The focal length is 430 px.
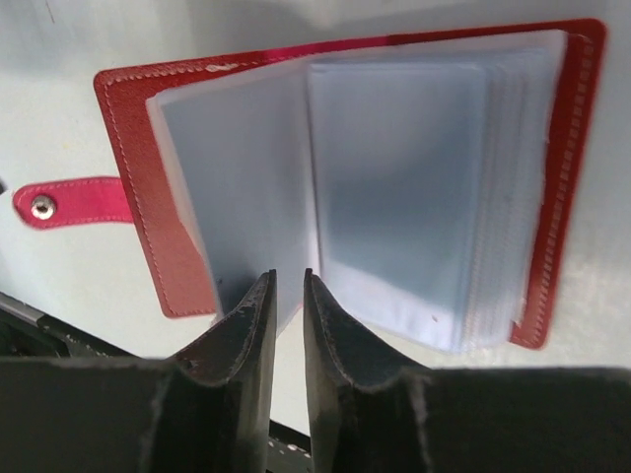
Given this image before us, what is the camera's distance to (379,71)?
12.1 cm

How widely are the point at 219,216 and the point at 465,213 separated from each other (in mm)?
72

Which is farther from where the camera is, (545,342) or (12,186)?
(12,186)

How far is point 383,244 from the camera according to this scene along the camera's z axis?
0.143 meters

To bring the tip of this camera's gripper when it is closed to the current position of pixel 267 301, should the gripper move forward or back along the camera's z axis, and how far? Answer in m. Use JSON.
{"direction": "back", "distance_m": 0.035}

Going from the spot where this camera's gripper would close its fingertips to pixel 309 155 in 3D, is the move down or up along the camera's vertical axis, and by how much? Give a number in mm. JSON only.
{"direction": "up", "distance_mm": 45}

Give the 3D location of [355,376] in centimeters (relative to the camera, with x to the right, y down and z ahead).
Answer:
(0.6, 2.2, 6.7)

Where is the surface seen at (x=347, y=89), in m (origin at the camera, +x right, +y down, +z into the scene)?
(0.009, -0.044, 0.128)

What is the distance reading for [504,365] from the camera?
170 millimetres

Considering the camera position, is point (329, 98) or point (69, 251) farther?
point (69, 251)

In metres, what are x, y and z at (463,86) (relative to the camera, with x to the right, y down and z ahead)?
(0.038, -0.039, 0.112)

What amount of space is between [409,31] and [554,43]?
0.041 m

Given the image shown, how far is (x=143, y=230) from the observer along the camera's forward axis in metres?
0.164

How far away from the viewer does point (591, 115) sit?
0.118 metres

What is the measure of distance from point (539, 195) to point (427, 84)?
4.9 cm

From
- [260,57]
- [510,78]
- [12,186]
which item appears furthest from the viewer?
[12,186]

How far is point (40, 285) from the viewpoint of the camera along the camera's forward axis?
0.355 metres

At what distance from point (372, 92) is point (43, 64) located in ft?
0.659

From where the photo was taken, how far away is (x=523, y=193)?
12.9 centimetres

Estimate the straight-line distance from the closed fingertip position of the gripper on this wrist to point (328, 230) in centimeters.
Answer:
2.4

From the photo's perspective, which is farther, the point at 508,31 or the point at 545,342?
the point at 545,342

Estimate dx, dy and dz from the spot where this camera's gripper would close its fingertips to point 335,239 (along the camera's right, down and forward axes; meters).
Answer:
(0.017, -0.016, 0.005)

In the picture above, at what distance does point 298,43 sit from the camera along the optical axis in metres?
0.151

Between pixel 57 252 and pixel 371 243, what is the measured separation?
10.76 inches

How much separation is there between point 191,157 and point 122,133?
54 mm

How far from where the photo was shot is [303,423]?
0.828ft

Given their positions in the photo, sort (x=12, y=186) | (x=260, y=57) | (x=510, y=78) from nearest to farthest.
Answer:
1. (x=510, y=78)
2. (x=260, y=57)
3. (x=12, y=186)
